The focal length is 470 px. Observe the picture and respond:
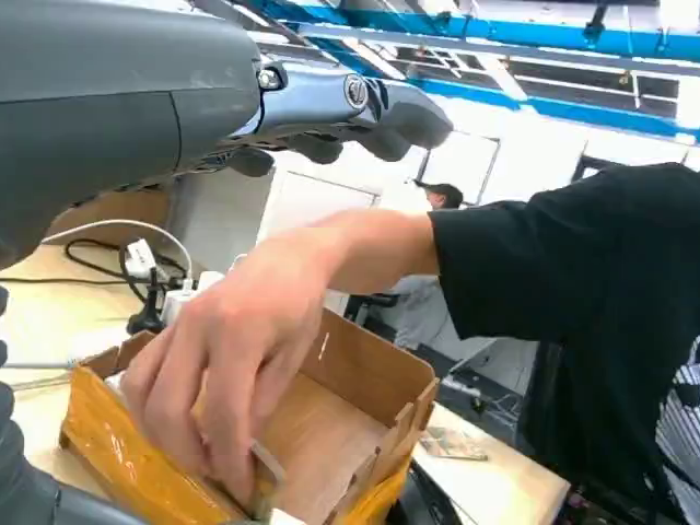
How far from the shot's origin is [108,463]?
29.7 centimetres

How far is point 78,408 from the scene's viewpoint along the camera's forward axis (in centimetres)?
30.6

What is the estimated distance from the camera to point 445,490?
16.48 inches

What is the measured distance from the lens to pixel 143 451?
0.274 m

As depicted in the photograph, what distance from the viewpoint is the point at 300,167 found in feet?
1.729
